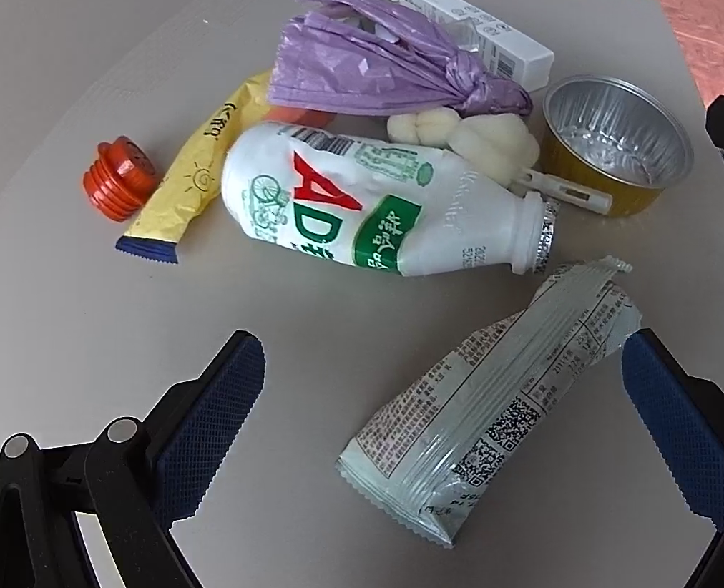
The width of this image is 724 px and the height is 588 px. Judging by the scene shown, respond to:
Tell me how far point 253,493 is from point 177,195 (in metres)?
0.13

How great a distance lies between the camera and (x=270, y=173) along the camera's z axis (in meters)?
0.18

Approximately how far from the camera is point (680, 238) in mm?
180

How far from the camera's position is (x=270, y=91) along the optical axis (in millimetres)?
162

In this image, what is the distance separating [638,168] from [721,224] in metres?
0.06

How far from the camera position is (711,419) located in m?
0.06

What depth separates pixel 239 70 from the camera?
0.29 meters

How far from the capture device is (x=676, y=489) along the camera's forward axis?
0.13m

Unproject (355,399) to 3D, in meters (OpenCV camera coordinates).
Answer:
(-0.003, 0.041, 0.167)

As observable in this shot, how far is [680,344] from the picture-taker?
15.6 cm

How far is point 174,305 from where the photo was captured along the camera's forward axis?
196mm

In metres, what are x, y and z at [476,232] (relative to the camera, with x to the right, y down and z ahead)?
(0.042, -0.022, 0.155)

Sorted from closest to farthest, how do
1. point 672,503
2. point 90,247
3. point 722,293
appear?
point 672,503 < point 722,293 < point 90,247

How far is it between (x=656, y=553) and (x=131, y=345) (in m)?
0.23

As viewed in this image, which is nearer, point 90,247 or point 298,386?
point 298,386

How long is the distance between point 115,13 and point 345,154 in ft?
1.03

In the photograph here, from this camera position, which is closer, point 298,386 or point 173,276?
point 298,386
